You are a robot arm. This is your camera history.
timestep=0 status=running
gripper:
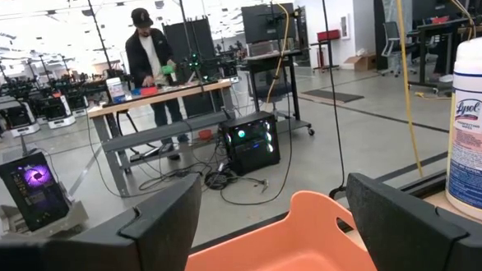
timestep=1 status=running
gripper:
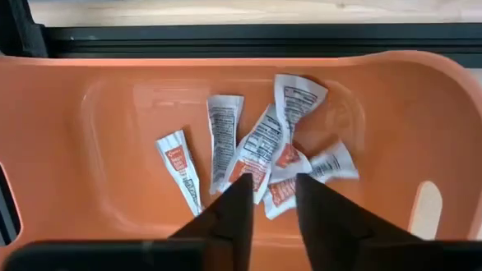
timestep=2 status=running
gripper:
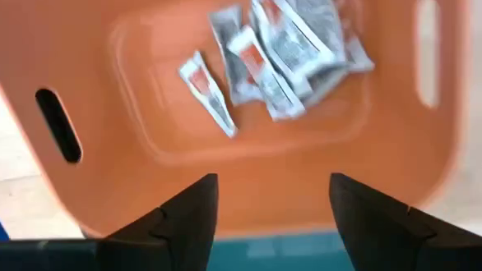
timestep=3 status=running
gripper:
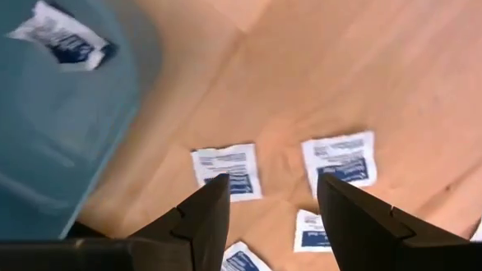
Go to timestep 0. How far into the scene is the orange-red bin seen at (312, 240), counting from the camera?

1.0 ft

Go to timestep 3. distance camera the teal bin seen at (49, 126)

0.6 ft

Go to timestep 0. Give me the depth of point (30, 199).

5.9 ft

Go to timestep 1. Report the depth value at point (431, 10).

0.4 ft

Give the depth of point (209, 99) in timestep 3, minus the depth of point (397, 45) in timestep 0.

-13.2 ft

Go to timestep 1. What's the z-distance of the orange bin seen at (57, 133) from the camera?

0.5 ft

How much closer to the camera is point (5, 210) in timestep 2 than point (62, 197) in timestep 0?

5.3 ft

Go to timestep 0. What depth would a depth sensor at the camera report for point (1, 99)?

13.4 ft

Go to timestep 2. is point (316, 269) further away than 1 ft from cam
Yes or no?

No

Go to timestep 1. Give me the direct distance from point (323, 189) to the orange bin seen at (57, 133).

0.5 ft

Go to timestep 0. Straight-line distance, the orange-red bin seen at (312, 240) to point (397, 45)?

16.0 ft

